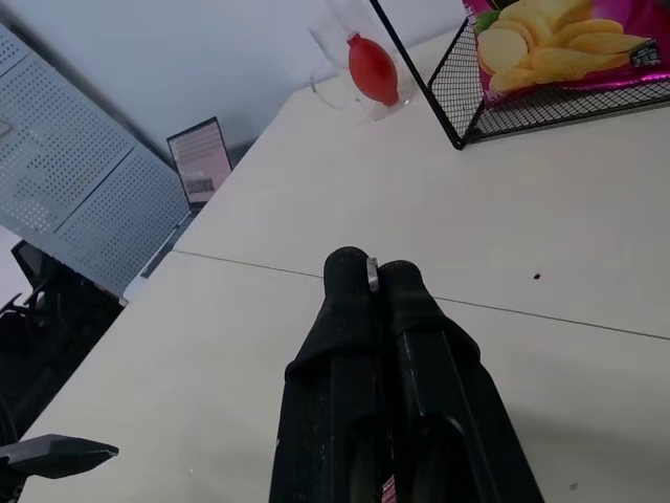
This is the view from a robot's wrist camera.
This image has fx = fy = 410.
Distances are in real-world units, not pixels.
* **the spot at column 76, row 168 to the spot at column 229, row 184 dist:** 883 millimeters
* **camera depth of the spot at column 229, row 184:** 700 millimeters
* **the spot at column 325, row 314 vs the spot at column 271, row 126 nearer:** The spot at column 325, row 314
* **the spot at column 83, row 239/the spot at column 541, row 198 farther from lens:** The spot at column 83, row 239
